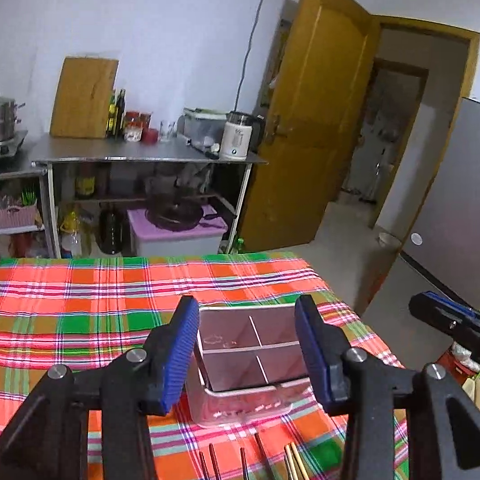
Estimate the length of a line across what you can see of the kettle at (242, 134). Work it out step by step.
Real span ≈ 24.6 cm
Edges: (237, 160), (247, 113)
Span in the image = √((247 - 237)² + (160 - 113)²) = 48 px
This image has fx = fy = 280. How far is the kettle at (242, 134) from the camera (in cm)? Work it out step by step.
Distance = focal length × real span / span in the image = 280 × 24.6 / 48 = 143.5 cm
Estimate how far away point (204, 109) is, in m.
1.465
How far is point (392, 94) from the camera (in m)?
2.949
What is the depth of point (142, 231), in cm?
134.6
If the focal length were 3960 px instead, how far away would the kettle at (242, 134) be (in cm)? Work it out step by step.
Distance = focal length × real span / span in the image = 3960 × 24.6 / 48 = 2029.5 cm
